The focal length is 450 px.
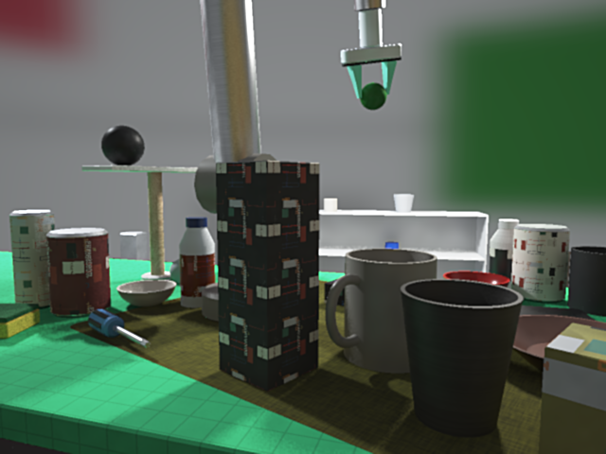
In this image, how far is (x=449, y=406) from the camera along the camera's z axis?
307 millimetres

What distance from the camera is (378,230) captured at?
211.0cm

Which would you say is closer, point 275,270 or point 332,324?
point 275,270

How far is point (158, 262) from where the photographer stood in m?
0.794

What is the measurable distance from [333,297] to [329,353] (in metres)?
0.088

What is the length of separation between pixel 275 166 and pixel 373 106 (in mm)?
630

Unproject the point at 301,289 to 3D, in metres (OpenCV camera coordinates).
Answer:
(-0.001, 0.056, 0.398)

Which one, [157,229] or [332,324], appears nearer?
[332,324]

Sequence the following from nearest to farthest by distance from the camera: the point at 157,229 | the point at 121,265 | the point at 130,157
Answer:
1. the point at 130,157
2. the point at 157,229
3. the point at 121,265

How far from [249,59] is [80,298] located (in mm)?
369

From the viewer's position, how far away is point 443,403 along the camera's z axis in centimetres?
30.9

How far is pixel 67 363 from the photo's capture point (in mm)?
433

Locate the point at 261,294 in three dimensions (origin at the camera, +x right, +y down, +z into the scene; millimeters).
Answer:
(-34, 56, 370)

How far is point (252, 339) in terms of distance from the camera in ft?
1.256

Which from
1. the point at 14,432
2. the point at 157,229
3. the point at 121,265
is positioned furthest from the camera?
the point at 121,265

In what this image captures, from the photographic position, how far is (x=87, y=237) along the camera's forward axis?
0.572 metres

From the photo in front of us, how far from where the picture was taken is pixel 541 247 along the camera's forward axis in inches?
25.29

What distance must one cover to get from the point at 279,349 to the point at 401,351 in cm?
11.4

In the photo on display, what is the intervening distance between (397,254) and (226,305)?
0.640 ft

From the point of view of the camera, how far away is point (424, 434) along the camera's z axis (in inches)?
12.32

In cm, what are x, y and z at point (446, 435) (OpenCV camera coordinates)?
(10.0, 14.6, 31.2)

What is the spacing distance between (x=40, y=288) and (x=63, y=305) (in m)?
0.068
